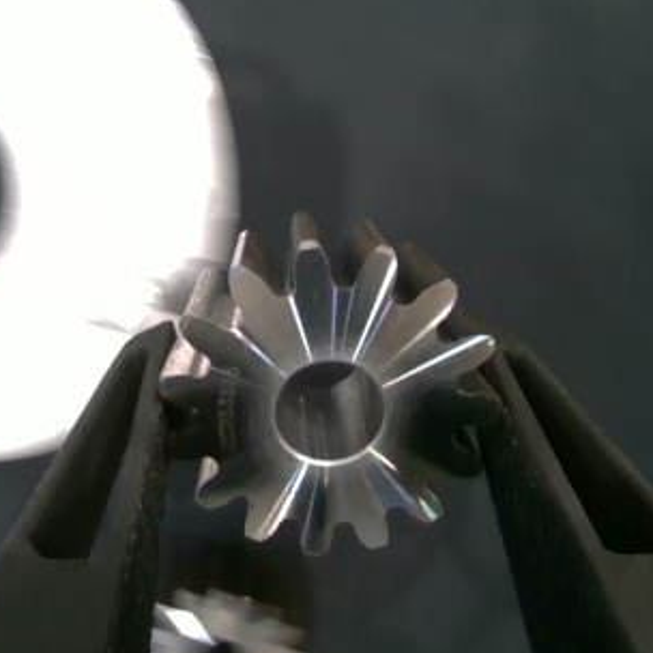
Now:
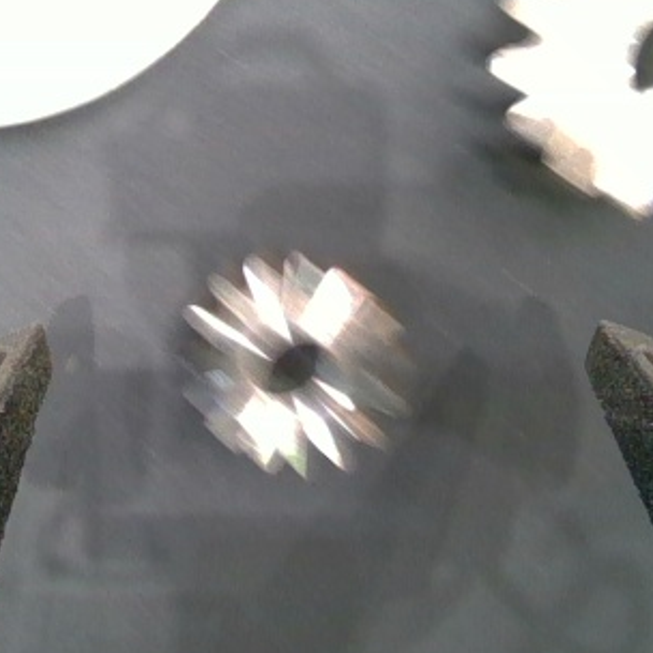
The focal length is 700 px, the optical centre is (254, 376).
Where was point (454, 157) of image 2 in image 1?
hidden
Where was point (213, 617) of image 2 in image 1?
out of view
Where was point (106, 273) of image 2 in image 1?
hidden
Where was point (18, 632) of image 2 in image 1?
out of view
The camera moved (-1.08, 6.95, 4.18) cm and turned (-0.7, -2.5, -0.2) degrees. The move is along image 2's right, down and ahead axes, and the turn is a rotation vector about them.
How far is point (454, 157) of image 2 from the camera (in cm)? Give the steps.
Same point in image 1: hidden, so can't triangulate
Depth by eye ~ 14.6 cm
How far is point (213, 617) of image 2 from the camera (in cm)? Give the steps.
Same point in image 1: out of view, so can't triangulate
Depth by eye ~ 18.3 cm
